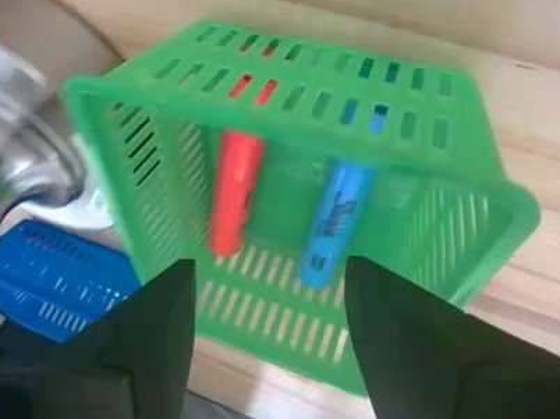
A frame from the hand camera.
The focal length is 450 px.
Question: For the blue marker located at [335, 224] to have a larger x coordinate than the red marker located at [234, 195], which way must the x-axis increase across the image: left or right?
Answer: right

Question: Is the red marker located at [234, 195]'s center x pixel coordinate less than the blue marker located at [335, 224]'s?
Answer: yes

